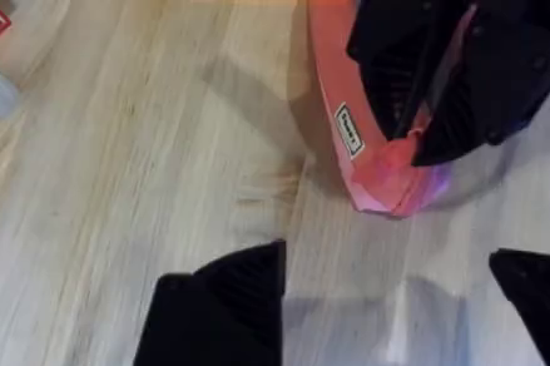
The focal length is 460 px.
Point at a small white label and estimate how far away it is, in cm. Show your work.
Pixel: (350, 137)
Endpoints: (338, 109), (358, 153)
Apparent size = sqrt((358 - 338)^2 + (153 - 109)^2) = 48 px
Real size: about 3.6 cm
Distance from the camera = focal length * real size / apparent size = 460 * 3.6 / 48 = 34.5 cm
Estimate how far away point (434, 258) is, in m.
0.346
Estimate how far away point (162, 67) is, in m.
0.380
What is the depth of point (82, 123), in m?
0.370
